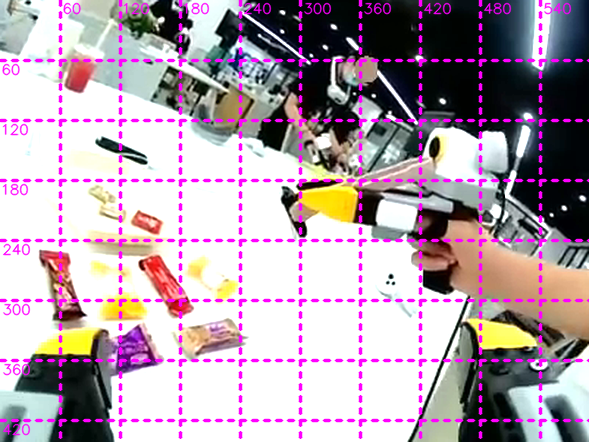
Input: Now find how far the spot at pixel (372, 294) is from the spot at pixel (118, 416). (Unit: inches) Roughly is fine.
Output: 24 inches
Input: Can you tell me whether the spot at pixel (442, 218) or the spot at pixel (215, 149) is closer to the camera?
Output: the spot at pixel (442, 218)
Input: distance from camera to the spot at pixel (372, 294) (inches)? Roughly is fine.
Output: 28 inches
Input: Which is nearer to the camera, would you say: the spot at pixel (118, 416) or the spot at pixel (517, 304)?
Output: the spot at pixel (118, 416)
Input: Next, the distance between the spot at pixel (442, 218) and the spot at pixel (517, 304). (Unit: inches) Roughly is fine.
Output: 5 inches
